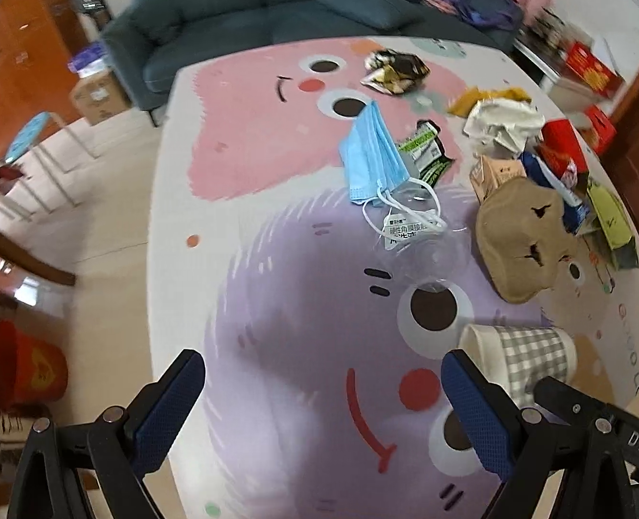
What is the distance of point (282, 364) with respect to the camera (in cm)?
20.1

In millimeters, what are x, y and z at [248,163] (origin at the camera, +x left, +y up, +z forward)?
(70, 95, 278)

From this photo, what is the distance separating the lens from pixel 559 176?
0.753 ft

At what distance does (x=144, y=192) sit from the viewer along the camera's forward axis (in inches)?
43.06

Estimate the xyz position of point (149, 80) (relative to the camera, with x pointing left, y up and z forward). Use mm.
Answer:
(742, 792, 959)

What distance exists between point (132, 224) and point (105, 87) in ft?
3.304

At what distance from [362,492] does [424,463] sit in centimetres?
5.0

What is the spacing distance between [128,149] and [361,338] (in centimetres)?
156.3

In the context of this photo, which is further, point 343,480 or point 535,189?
point 535,189

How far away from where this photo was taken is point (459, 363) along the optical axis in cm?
9.5

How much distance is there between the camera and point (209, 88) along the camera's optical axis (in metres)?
0.344

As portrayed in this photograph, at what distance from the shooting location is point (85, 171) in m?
1.183

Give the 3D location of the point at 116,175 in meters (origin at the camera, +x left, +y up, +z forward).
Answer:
(0.983, 0.417, 1.148)

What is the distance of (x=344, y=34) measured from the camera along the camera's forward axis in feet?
3.149

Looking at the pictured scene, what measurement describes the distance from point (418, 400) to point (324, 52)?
18.51 inches

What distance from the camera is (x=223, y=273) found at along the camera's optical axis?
23.1cm

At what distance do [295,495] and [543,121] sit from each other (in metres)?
0.405

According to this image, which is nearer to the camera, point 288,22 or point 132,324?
point 132,324

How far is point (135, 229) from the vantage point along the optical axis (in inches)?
40.29

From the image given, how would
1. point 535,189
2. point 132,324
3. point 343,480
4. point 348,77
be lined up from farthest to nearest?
point 132,324
point 348,77
point 535,189
point 343,480

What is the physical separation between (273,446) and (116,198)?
4.393ft

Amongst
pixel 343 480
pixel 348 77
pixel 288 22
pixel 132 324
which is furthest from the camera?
pixel 288 22

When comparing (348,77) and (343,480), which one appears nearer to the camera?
(343,480)
